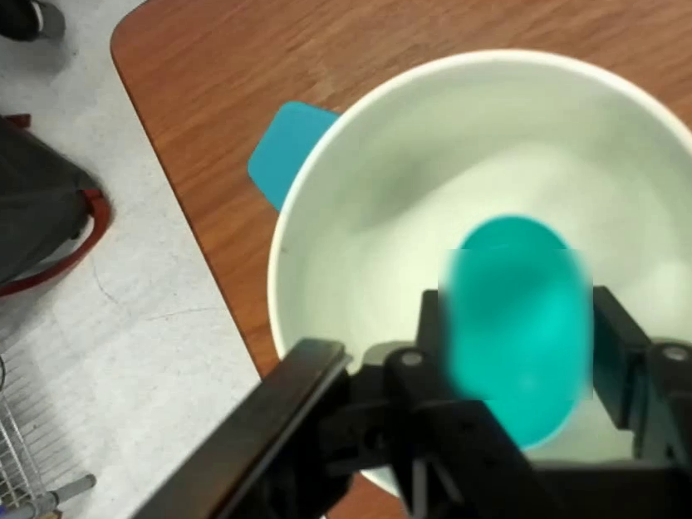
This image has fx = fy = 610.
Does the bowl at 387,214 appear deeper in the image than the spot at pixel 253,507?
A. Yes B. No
A

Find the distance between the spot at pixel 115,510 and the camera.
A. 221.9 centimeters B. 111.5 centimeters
B

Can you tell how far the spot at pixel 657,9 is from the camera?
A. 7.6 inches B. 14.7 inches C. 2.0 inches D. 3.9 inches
A

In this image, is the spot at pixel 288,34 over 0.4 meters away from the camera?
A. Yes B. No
B

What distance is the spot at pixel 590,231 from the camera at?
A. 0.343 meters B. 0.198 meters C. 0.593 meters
B

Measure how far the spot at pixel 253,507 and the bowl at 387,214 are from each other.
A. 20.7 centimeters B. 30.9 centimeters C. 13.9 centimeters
C

